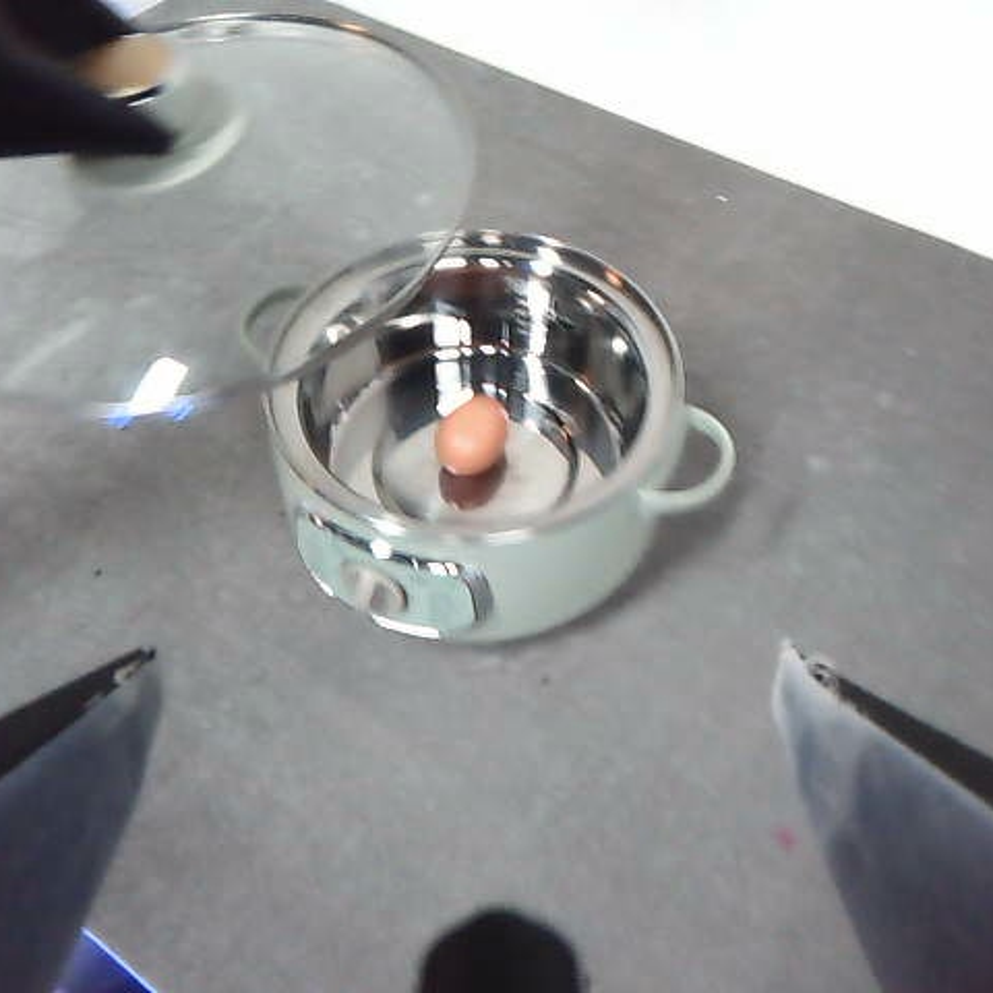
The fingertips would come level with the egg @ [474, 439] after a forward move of 43 cm.
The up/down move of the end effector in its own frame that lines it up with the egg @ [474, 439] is 10 cm down.
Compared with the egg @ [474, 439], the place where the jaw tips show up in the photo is lower.
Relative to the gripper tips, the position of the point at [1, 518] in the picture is higher.
